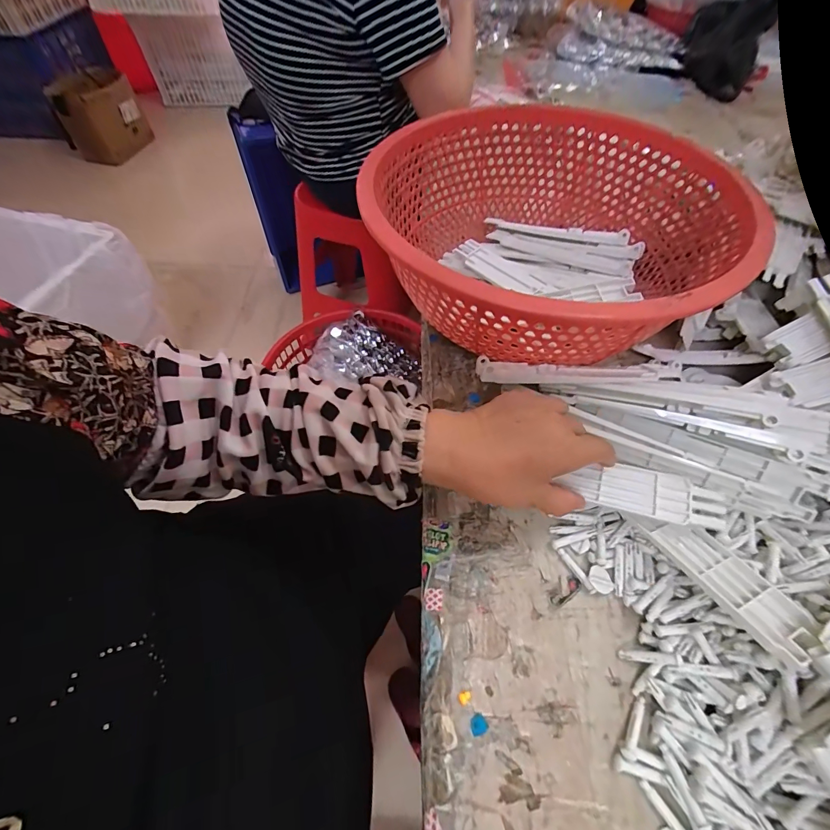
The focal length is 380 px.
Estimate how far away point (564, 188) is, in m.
0.361
